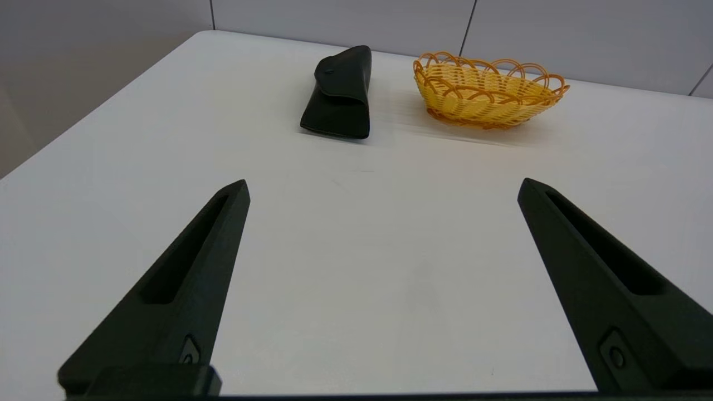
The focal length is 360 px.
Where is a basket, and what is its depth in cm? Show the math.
Pixel: (466, 107)
Edge pixels: (417, 85), (558, 100)
Size in pixels = sqrt((558 - 417)^2 + (100 - 85)^2) = 142 px
True size ≈ 16.0 cm
Depth = focal length * true size / size in pixels = 360 * 16.0 / 142 = 40.6 cm
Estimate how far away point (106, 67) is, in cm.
62.8
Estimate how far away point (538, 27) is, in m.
0.553
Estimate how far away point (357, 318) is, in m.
0.218
